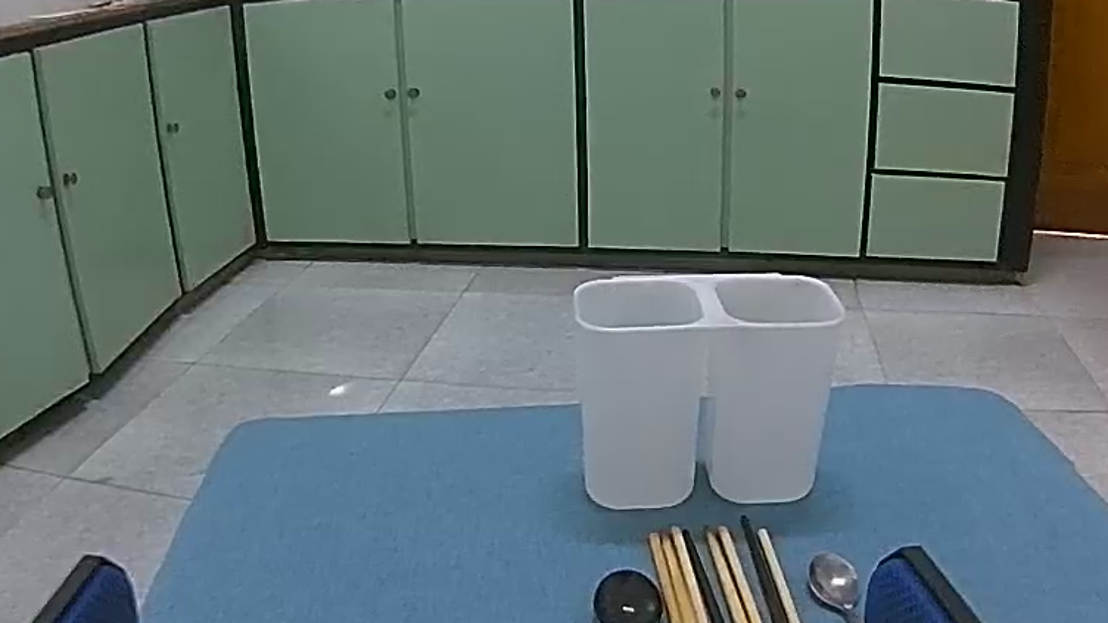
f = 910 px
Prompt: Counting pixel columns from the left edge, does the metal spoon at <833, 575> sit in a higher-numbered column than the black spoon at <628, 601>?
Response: yes

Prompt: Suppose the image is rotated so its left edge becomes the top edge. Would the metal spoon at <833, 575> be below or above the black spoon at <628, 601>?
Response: below

